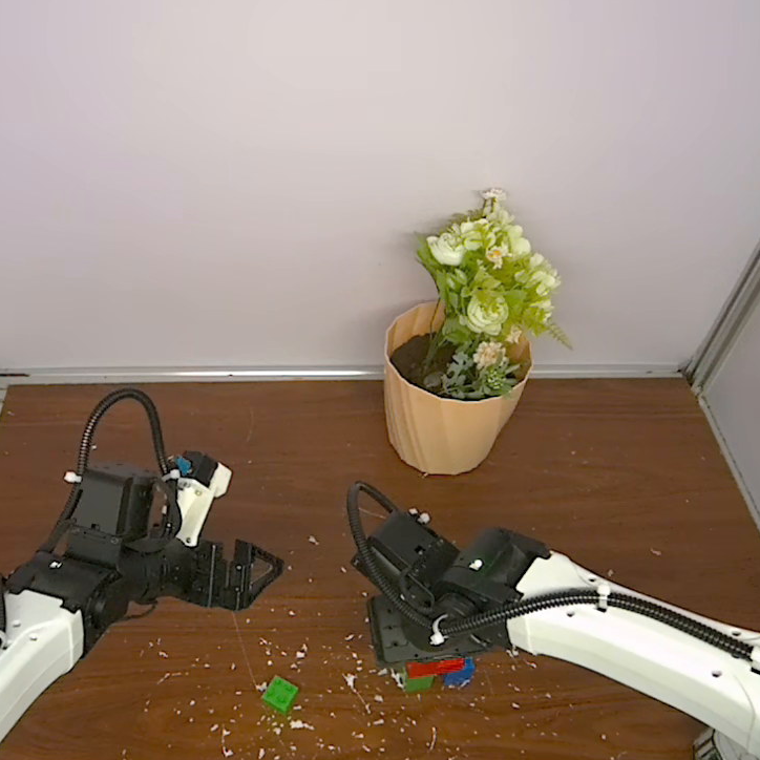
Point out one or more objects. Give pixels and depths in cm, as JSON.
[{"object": "green lego brick", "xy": [280, 694], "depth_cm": 88.4}, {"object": "beige ribbed flower pot", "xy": [437, 435], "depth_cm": 100.9}]
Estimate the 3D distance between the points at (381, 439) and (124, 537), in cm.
57.1
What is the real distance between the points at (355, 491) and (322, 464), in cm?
43.4
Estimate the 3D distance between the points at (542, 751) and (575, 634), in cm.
41.3
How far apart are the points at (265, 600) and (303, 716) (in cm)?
15.5
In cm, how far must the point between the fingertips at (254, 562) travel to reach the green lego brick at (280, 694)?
17.5
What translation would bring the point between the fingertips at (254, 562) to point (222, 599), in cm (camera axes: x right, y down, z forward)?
-2.7, 2.2, -9.4
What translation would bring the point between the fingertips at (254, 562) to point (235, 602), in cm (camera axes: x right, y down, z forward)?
-1.3, 2.2, -10.1
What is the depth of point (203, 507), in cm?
75.7
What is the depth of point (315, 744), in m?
0.86
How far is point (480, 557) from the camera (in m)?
0.58
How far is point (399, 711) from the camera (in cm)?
88.9
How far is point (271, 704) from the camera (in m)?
0.88
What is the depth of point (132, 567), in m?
0.69
